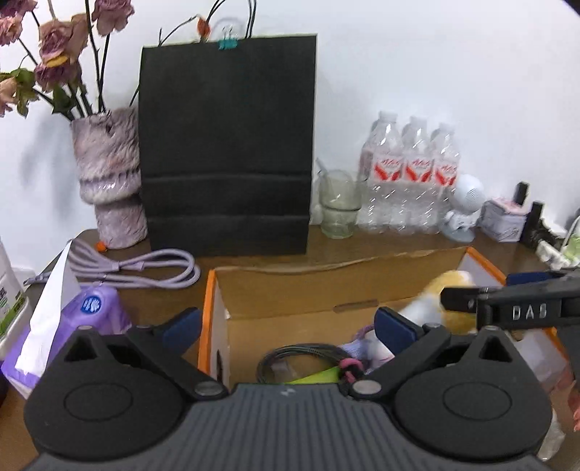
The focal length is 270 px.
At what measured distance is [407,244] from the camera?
47.3 cm

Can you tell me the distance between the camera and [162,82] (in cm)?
29.6

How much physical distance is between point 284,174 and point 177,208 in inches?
6.50

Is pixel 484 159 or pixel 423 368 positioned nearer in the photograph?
pixel 423 368

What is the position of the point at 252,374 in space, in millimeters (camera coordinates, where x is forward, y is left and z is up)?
(235, 35, -126)

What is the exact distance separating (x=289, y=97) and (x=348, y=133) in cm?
16.9

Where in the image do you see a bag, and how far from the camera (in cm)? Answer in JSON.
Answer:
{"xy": [226, 144], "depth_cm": 34.7}

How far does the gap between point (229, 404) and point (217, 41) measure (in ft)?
1.311

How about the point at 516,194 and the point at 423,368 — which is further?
the point at 516,194

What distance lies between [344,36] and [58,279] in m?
0.524

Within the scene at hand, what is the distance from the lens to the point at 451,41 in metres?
0.349

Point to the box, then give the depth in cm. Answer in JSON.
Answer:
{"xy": [290, 286], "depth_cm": 28.7}

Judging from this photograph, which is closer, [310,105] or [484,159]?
[310,105]

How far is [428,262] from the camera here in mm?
309

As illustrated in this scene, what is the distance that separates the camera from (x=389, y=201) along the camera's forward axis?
469mm

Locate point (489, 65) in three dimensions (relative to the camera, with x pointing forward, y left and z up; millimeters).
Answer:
(365, -432, 381)

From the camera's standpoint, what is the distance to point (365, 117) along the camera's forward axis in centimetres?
43.9

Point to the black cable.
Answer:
(300, 358)

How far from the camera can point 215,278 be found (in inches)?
10.09

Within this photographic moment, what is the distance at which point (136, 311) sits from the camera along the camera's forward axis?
0.297 metres
